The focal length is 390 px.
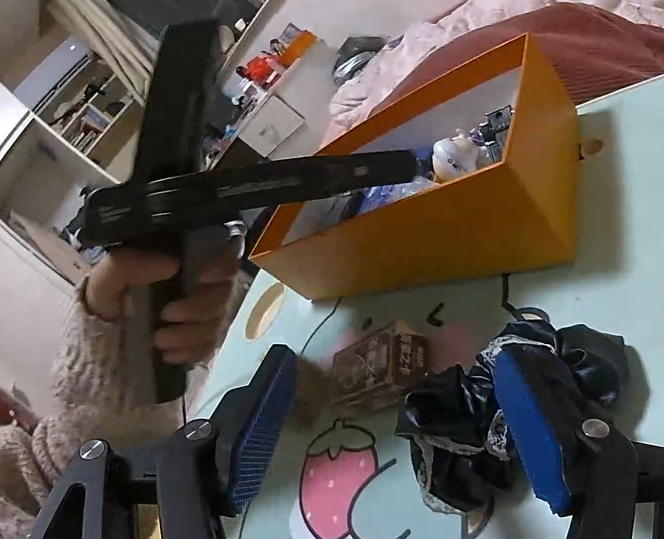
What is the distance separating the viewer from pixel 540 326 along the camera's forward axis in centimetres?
13.1

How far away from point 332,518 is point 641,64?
0.339 m

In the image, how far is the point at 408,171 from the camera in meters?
0.192

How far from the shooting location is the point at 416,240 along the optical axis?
189mm

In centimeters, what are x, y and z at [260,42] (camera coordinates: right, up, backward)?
(-37.2, 104.7, -156.8)

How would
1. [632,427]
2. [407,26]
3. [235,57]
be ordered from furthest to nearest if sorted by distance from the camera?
[235,57]
[407,26]
[632,427]

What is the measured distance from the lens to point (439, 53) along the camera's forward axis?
0.333m

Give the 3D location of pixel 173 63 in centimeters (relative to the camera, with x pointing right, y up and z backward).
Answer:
(-7.5, 9.1, -14.6)

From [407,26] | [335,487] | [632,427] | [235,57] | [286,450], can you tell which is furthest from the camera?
[235,57]

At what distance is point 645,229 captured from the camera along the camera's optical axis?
12.4 cm

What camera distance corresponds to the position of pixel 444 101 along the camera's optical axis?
0.804 feet

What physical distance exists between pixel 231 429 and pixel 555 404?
0.075 metres

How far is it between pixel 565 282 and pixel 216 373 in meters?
0.415

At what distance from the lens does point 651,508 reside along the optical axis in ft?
0.231

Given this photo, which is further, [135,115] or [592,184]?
[135,115]

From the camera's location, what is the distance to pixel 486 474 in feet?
0.392

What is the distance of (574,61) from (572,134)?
0.077 m

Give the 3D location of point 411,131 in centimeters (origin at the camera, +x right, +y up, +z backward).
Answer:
(6.0, 10.7, -28.2)

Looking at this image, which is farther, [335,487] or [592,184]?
[335,487]

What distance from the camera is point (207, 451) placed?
0.075m

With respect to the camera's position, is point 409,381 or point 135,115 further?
point 135,115

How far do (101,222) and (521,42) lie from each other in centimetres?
24.0

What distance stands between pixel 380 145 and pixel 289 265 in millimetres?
126
